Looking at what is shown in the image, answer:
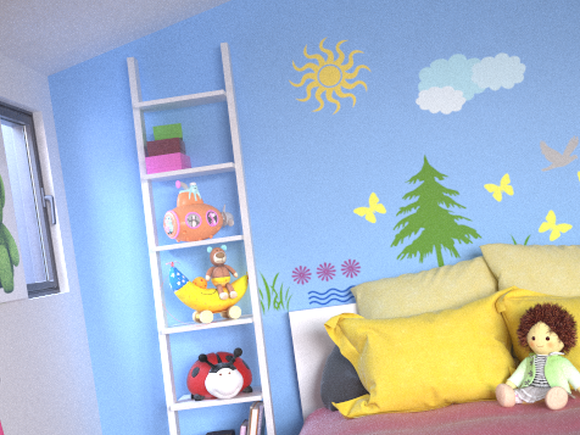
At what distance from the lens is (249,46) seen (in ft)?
14.0

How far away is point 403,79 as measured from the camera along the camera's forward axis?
421cm

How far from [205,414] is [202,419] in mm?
23

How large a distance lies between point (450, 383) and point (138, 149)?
1510 millimetres

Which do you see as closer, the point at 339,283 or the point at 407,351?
the point at 407,351

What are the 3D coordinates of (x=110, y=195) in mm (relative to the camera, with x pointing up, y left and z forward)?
(83, 709, 4289)

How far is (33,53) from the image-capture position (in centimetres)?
392

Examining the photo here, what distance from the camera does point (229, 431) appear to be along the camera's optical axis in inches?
161

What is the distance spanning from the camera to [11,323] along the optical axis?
344cm

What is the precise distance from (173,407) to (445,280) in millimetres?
1093

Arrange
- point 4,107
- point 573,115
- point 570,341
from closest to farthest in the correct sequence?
point 570,341, point 4,107, point 573,115

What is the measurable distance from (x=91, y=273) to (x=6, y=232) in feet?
2.72

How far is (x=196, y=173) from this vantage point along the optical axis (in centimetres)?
411

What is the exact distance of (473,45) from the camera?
419 cm

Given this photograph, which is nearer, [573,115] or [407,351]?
[407,351]

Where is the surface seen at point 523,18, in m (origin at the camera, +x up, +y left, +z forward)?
(0.74, -0.88, 4.18)

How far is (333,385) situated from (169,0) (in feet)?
4.89

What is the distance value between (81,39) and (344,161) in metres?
1.08

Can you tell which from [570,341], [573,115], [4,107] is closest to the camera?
[570,341]

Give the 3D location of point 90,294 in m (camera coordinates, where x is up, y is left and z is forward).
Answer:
(-0.31, 0.79, 4.29)

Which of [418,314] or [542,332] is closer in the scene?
[542,332]

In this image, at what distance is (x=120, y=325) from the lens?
428 centimetres

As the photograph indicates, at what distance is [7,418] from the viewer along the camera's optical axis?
3267mm
